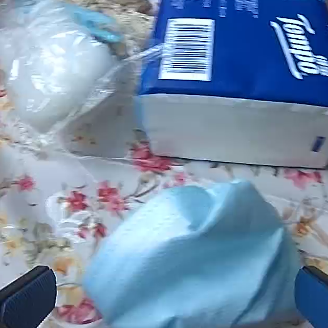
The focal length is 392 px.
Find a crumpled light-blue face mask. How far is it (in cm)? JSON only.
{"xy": [190, 263], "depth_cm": 12.7}
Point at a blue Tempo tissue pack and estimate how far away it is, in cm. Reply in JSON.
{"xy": [243, 48], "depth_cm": 16.2}
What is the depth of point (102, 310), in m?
0.14
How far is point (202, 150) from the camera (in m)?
0.19
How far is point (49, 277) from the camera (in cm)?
12.6
